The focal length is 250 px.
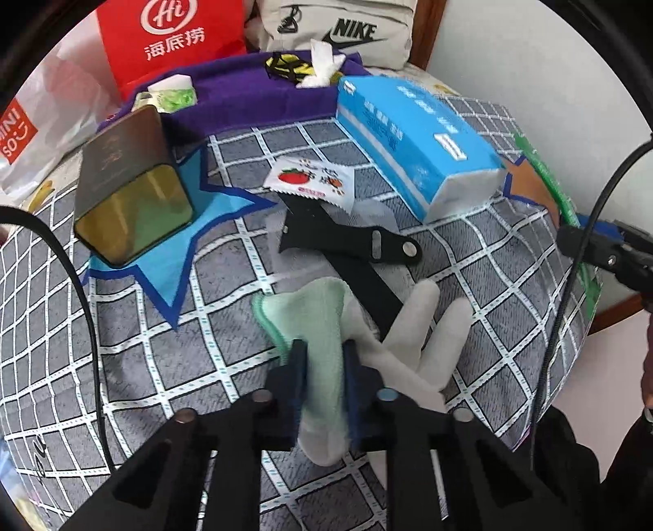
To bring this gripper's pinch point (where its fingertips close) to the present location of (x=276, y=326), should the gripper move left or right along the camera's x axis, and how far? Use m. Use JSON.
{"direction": "left", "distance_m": 0.023}

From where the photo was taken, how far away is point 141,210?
0.12 m

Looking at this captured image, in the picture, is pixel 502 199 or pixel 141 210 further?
pixel 502 199

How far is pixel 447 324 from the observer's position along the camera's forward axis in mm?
133

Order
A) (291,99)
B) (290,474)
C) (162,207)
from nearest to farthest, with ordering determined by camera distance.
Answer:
(290,474) → (162,207) → (291,99)

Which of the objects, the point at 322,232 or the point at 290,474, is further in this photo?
the point at 322,232

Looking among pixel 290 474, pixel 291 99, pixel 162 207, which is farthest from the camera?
pixel 291 99

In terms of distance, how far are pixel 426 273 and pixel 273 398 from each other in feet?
0.42

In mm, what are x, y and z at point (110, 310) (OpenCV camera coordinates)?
(-146, 19, 127)

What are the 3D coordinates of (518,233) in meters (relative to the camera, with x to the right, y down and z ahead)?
(0.176, -0.045, 0.171)

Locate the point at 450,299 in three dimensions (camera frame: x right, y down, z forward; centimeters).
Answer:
(8.7, 1.1, 15.5)

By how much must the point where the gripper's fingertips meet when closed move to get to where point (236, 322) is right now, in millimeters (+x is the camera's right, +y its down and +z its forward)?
(-48, -13, 4)

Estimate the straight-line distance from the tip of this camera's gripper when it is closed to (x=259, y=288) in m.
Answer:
0.05

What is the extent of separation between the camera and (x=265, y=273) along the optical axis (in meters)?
0.15

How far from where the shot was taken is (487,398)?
12.6 cm

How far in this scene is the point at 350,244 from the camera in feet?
0.51

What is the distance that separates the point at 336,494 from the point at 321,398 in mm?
67

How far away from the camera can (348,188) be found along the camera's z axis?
0.585 feet

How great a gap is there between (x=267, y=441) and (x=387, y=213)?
166 mm

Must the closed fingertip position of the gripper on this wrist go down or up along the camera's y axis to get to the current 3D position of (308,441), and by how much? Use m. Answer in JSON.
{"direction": "down", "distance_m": 0.035}

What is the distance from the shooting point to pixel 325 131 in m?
0.22

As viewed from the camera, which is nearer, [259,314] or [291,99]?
[259,314]

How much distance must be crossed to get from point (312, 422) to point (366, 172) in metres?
0.19

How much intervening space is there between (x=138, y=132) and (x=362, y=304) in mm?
199

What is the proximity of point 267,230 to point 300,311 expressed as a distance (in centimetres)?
6.9

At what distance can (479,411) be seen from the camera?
0.401 ft

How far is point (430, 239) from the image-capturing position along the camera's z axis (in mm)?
171
